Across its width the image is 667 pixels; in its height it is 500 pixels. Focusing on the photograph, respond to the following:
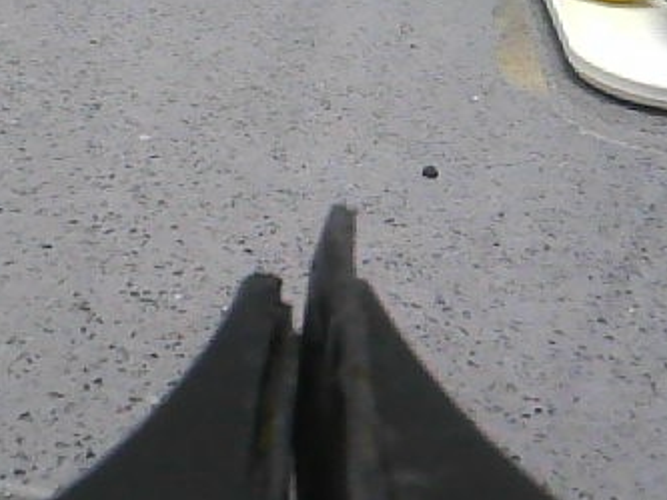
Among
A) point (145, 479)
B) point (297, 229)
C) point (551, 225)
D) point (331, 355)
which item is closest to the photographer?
point (145, 479)

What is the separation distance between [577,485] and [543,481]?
1.1cm

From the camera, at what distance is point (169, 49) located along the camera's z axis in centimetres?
39.1

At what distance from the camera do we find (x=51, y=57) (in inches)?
14.38

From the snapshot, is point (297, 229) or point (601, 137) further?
point (601, 137)

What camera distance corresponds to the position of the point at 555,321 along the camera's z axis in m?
0.277

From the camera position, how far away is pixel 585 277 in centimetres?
29.8

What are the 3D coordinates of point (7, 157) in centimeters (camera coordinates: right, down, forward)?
(-10.0, -2.8, 29.8)

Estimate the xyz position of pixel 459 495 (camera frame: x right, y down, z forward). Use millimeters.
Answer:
(9, 18, 76)

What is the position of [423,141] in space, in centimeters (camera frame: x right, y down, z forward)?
(3.3, -4.0, 35.9)

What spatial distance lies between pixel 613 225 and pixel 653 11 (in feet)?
0.912

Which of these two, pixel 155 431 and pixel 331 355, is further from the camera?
pixel 331 355

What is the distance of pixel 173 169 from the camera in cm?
31.0

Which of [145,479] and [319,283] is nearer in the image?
[145,479]

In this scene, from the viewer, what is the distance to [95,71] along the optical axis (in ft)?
1.187

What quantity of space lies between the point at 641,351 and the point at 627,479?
0.169 ft

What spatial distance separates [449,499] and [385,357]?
0.026 m

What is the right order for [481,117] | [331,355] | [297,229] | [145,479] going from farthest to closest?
[481,117]
[297,229]
[331,355]
[145,479]

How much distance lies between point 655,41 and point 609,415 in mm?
319

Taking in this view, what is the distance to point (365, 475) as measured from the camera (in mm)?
80

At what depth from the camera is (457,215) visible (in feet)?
1.037

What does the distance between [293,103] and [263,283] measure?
0.256 meters

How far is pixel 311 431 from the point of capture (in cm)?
10.9
